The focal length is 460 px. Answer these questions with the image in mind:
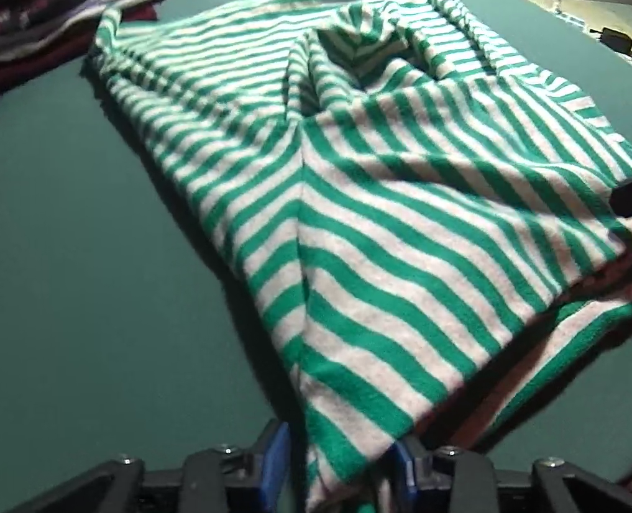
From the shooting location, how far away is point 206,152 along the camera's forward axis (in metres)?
0.28

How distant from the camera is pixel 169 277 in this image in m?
0.24

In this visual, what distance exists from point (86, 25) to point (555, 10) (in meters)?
0.83

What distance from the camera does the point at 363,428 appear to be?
0.14 m

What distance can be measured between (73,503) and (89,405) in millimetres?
133

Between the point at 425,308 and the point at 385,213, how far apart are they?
0.06 m

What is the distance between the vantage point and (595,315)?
0.19 meters

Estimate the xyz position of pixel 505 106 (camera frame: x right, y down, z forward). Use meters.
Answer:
(0.128, -0.107, 0.291)

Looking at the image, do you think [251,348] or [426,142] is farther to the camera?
[426,142]

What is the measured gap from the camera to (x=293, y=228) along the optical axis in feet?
0.72

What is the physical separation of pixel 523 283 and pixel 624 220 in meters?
0.09

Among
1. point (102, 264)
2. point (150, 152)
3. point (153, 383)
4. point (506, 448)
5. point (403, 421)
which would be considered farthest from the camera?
point (150, 152)

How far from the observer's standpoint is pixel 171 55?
1.323 ft

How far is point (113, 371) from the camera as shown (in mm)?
202

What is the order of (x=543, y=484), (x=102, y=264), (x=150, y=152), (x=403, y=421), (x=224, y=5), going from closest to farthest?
(x=543, y=484)
(x=403, y=421)
(x=102, y=264)
(x=150, y=152)
(x=224, y=5)

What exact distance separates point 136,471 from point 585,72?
0.50 meters

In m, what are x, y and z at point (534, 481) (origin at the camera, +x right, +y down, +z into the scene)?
(0.047, 0.047, 0.083)

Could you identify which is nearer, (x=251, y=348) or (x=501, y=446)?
(x=501, y=446)

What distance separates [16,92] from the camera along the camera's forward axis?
41.2 cm

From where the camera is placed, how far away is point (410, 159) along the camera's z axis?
0.778 ft

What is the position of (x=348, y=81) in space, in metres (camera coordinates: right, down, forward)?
(0.022, -0.130, 0.326)

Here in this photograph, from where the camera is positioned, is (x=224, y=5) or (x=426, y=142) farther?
(x=224, y=5)

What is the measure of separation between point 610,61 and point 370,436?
1.704 feet
